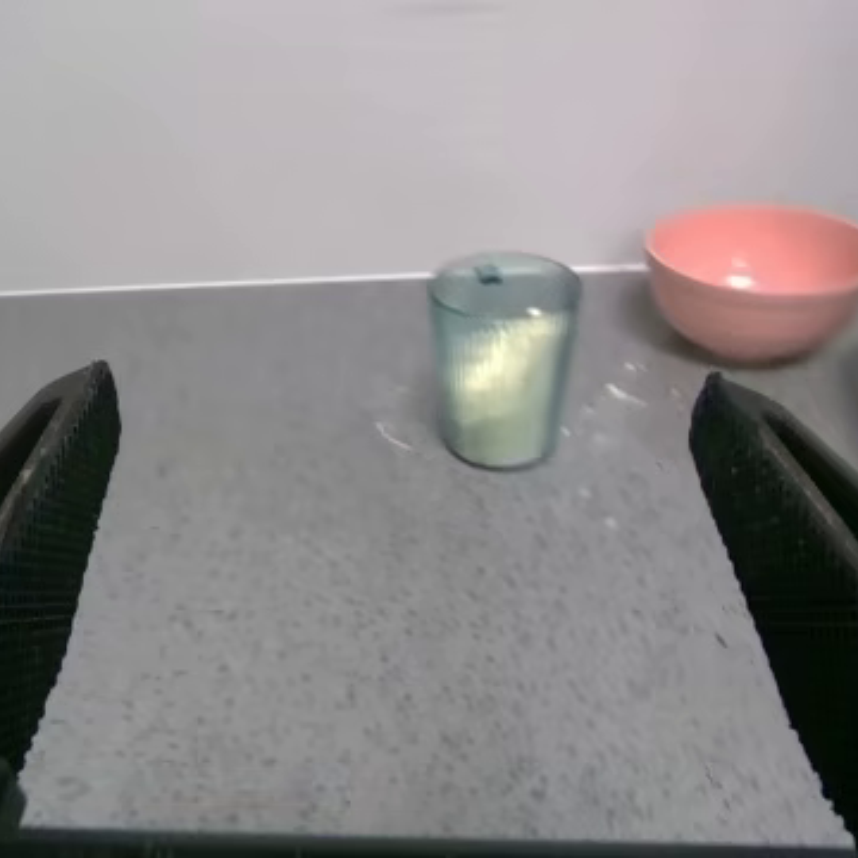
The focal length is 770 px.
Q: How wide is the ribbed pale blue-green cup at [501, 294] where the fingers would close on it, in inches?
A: 2.9 in
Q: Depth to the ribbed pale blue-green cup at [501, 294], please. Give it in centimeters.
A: 47.8 cm
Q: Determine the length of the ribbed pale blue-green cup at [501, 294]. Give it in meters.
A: 0.132 m
